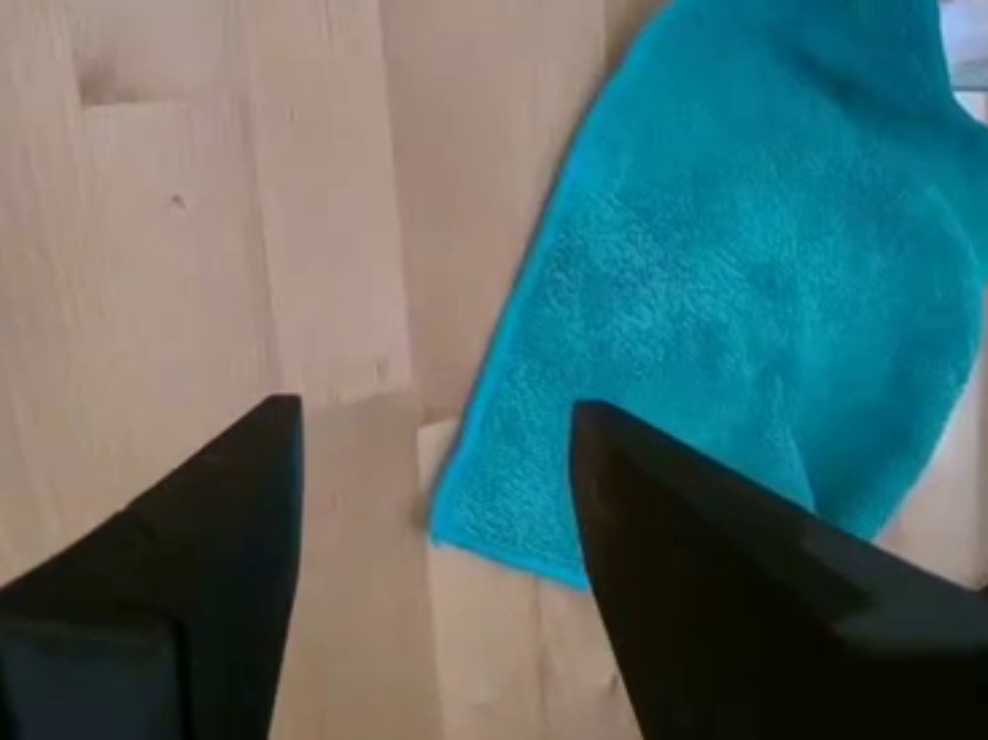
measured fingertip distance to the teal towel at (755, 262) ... 29.1 centimetres
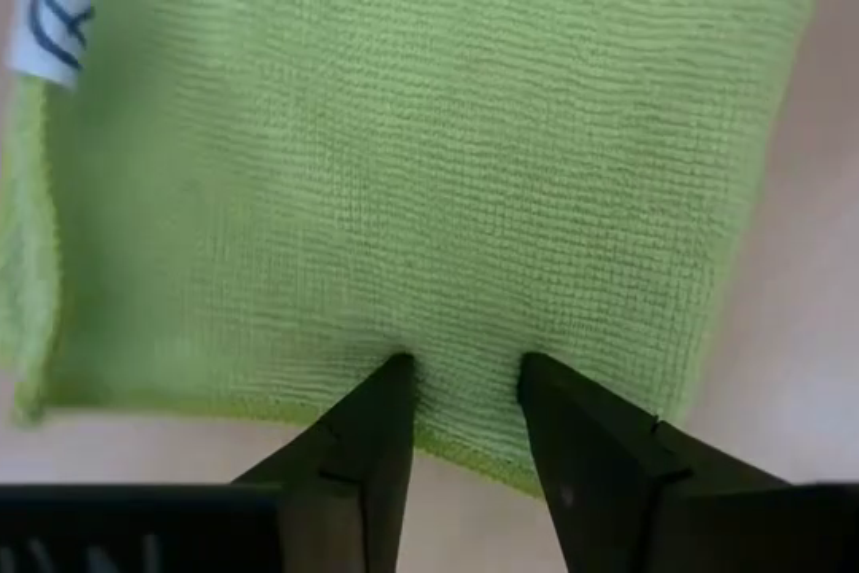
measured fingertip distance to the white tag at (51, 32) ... 10.2 centimetres
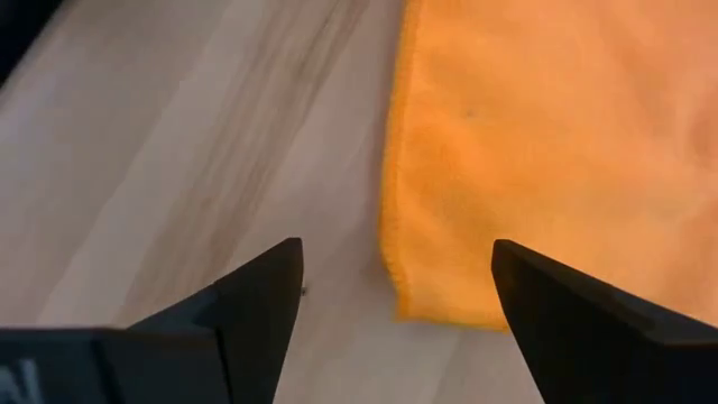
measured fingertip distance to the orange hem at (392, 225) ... 3.3 centimetres
